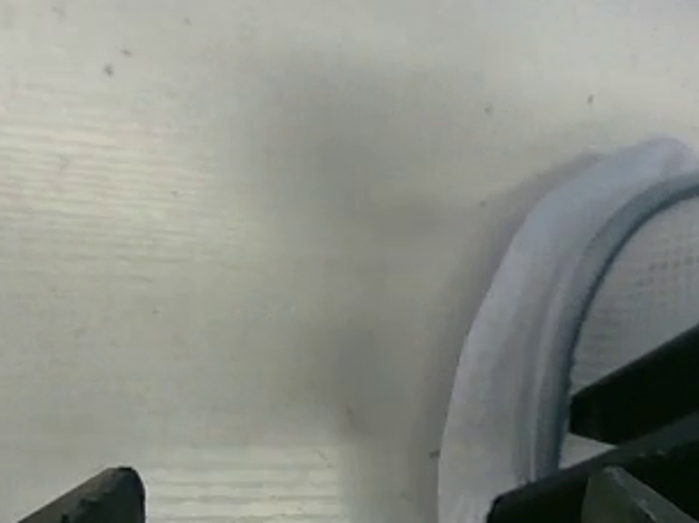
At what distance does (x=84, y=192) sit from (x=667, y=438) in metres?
0.151

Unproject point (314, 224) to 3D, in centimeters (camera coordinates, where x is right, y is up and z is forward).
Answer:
(-0.9, 1.0, 26.0)

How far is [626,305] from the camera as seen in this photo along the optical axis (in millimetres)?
257

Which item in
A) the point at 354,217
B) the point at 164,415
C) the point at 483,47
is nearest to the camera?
the point at 164,415

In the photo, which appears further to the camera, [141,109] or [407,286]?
[407,286]

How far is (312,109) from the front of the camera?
0.261m

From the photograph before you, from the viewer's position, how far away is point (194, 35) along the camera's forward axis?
0.247 metres

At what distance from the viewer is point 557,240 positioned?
265 millimetres

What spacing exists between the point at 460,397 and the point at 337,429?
0.037 meters

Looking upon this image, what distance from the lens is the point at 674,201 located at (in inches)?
10.54

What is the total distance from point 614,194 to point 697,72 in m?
0.093

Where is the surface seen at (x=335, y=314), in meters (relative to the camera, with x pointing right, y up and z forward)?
(-0.004, -0.016, 0.261)

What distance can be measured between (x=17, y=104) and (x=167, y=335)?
66mm

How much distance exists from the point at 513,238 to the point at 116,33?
133mm

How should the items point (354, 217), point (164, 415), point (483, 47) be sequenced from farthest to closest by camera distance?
point (483, 47)
point (354, 217)
point (164, 415)

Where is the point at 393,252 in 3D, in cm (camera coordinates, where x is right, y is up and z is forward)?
(1.4, 0.2, 27.1)

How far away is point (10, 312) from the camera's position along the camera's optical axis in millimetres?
222

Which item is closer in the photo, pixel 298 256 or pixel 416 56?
pixel 298 256

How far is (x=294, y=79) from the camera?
25.9cm

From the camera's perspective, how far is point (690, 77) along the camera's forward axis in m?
0.332

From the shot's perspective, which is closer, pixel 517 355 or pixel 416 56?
pixel 517 355

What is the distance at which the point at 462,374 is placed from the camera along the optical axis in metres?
0.254

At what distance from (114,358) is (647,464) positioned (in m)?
0.135
